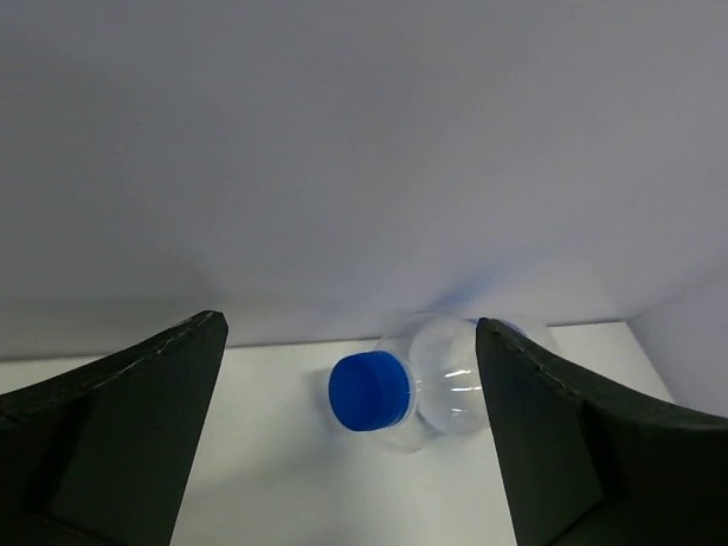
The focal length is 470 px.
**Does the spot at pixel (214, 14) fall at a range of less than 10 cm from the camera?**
Yes

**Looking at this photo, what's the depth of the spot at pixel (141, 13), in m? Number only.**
0.060

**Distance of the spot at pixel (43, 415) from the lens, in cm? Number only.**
6.9

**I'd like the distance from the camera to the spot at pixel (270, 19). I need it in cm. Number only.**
6.8

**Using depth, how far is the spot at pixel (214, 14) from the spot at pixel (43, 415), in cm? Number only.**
6.4

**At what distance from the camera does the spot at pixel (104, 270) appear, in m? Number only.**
0.107

